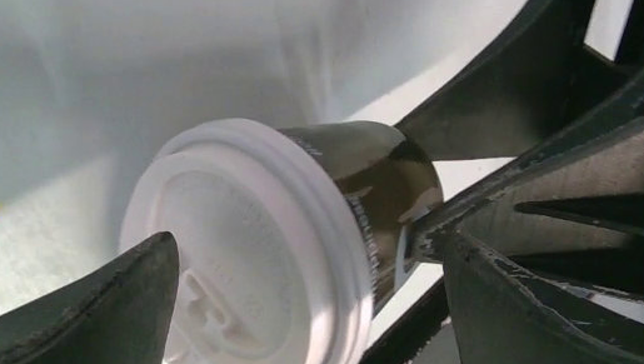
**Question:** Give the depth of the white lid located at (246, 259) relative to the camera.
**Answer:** 5.6 inches.

